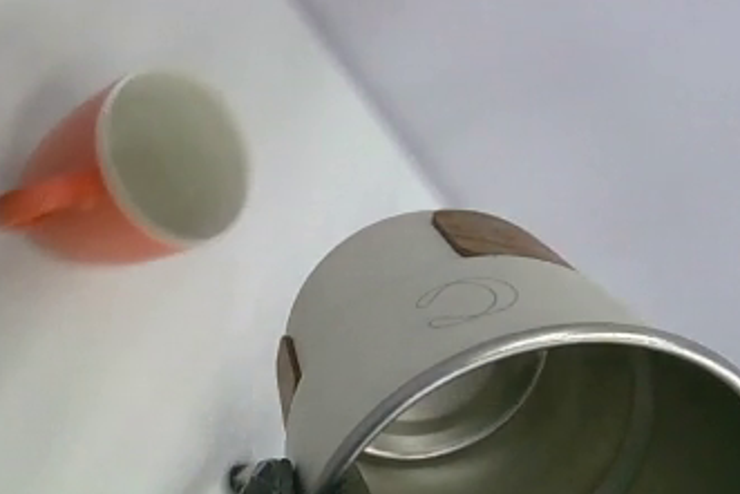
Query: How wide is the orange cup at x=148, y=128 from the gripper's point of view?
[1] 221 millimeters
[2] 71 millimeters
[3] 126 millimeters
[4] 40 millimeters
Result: [2] 71 millimeters
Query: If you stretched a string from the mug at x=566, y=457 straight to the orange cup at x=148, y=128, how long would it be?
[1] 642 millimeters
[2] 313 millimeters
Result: [2] 313 millimeters
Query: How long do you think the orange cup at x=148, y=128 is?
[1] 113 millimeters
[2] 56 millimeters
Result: [1] 113 millimeters
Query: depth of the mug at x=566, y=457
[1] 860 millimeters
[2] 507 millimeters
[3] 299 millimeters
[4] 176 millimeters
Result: [4] 176 millimeters
